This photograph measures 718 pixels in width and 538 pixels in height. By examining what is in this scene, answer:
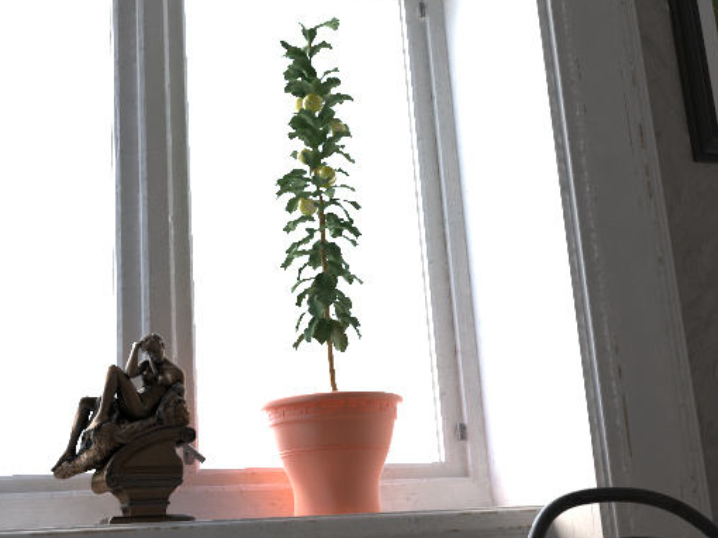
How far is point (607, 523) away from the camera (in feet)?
7.23

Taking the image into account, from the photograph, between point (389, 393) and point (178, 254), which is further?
point (178, 254)

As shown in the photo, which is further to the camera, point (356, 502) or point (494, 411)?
point (494, 411)

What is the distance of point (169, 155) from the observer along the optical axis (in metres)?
2.43

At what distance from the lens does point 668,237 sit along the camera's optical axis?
7.77 ft

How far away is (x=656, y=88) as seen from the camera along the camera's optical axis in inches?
98.1

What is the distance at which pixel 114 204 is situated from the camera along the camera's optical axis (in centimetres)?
240

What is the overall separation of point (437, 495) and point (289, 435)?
404 millimetres

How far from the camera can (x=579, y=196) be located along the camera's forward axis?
2.32 meters

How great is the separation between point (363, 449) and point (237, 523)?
27cm

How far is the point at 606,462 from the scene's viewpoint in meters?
2.22

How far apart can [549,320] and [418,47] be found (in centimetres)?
75

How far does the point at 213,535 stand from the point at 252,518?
77 mm

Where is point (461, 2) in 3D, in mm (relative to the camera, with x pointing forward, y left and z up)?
(2700, -223, 583)

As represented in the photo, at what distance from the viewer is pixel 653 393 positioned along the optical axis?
7.47 feet

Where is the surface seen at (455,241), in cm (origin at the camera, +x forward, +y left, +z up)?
(265, -20, 6)

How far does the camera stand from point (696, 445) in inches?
89.8

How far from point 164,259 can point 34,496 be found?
0.49 meters

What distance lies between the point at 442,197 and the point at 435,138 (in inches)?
5.4

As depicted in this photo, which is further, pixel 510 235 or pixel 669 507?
pixel 510 235

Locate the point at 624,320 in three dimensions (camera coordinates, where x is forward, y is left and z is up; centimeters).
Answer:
(229, -48, -9)

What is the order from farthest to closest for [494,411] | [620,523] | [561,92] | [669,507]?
[494,411] > [561,92] > [620,523] > [669,507]

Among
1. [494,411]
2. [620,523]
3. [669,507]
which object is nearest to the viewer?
[669,507]
